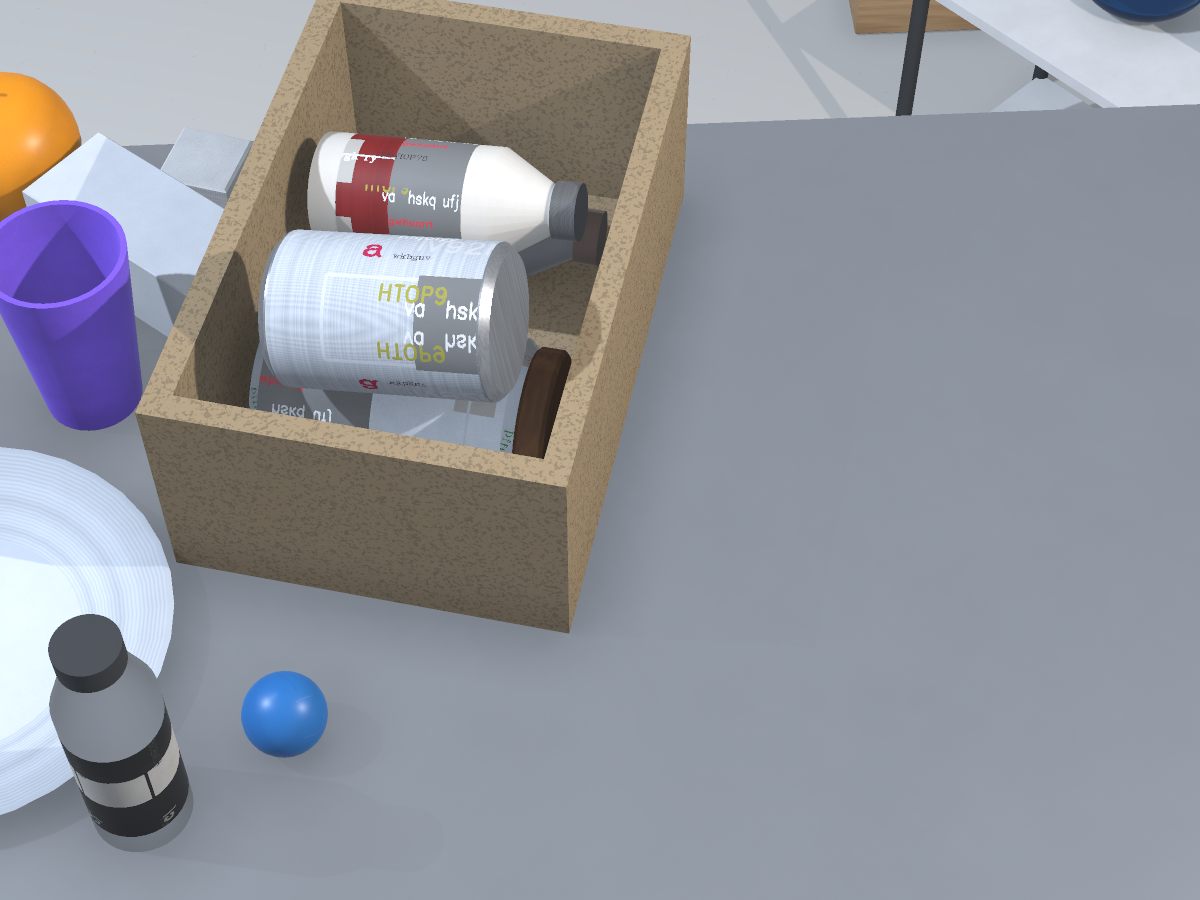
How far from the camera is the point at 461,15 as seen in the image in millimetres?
1130

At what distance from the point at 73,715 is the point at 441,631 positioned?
21.0 centimetres

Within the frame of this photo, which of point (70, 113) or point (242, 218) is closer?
point (242, 218)

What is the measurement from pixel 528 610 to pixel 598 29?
0.31m

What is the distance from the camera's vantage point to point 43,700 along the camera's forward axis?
1.01 metres

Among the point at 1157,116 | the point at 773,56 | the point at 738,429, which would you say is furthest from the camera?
the point at 773,56

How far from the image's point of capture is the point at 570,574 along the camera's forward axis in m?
1.01

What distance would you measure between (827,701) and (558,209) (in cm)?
27.9

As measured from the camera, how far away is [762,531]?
1076 millimetres

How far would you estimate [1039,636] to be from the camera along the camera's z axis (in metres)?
1.04

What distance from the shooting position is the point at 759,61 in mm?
2615

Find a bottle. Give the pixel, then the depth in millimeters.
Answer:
(438,191), 1075 millimeters

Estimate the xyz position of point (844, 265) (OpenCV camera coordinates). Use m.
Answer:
(0.135, -0.102, 1.184)

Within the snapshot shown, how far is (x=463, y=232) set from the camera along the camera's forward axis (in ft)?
3.54

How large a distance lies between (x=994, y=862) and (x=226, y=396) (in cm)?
42.9

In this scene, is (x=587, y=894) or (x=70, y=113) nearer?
(x=587, y=894)

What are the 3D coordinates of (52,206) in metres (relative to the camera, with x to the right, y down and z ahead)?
(-0.272, -0.121, 1.062)

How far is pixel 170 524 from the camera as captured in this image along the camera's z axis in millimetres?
1037
